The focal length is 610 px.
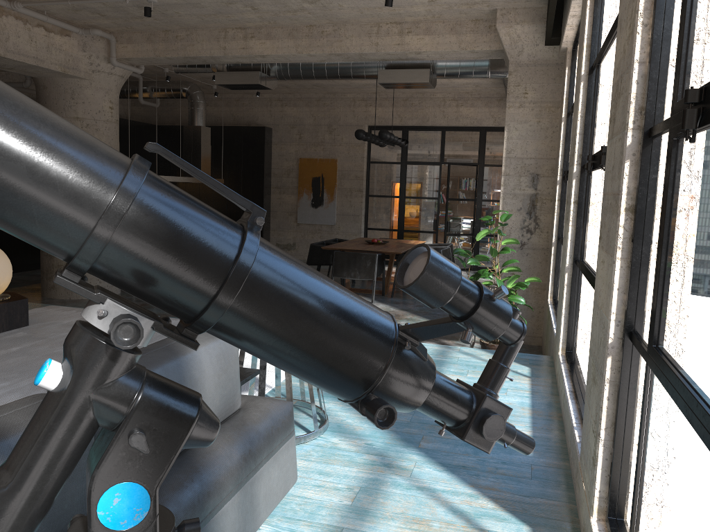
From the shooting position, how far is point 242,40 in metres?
7.78

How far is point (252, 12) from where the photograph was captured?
23.2ft

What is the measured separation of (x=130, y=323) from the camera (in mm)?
465

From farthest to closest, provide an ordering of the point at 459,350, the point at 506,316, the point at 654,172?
the point at 459,350 → the point at 654,172 → the point at 506,316

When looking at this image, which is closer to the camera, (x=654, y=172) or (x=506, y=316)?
(x=506, y=316)

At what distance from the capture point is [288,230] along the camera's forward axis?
14.4 m

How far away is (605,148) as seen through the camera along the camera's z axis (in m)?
2.82

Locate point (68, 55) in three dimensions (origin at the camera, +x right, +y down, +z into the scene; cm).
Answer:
(-368, -270, 789)

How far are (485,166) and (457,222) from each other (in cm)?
135

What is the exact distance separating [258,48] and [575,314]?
5.58m

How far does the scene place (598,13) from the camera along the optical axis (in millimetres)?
3837

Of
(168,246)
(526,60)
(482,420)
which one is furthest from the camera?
(526,60)

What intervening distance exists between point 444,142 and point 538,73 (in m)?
6.81

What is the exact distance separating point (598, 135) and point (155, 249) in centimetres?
330

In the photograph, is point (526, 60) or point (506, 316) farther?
point (526, 60)

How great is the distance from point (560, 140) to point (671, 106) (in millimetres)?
4806

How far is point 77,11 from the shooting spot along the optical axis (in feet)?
24.0

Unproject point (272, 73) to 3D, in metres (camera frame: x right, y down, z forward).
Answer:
(-1.15, -2.69, 8.56)

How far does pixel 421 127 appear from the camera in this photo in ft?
44.4

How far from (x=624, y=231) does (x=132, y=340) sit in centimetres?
179

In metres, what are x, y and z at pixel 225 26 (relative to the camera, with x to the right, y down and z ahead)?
(-1.63, -3.02, 7.75)

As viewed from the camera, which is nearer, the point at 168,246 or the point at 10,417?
the point at 168,246

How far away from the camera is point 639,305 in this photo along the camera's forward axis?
1864 mm
